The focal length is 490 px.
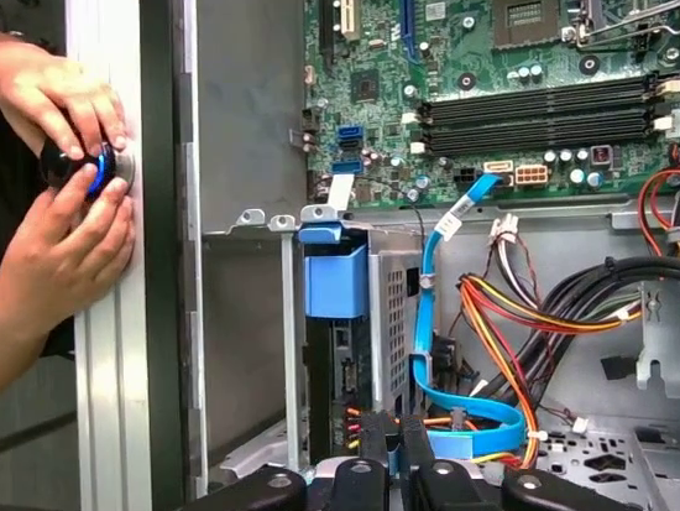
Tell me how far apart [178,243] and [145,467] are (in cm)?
32.8

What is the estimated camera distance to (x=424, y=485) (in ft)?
0.349

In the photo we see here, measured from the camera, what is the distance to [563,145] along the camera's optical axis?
0.972 ft

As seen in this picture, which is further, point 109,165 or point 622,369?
point 109,165

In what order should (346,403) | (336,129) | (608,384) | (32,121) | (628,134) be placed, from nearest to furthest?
1. (346,403)
2. (628,134)
3. (608,384)
4. (336,129)
5. (32,121)

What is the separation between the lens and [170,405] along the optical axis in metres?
0.224

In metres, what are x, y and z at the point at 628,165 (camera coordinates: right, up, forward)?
(0.175, 0.055, 0.285)

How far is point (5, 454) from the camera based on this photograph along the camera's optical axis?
4.877ft

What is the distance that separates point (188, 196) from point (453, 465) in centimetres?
16.6

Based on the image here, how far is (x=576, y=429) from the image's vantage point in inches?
11.97

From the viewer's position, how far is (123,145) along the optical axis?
0.448 metres

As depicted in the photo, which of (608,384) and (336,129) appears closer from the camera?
(608,384)

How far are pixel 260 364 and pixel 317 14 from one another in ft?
0.846

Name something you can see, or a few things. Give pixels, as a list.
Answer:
- blue data cable [425,318]

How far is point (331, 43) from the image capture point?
1.158 feet

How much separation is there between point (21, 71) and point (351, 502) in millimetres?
466

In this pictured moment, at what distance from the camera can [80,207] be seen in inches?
17.00

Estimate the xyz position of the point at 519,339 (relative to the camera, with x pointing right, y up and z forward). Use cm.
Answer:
(12.1, -5.6, 32.3)
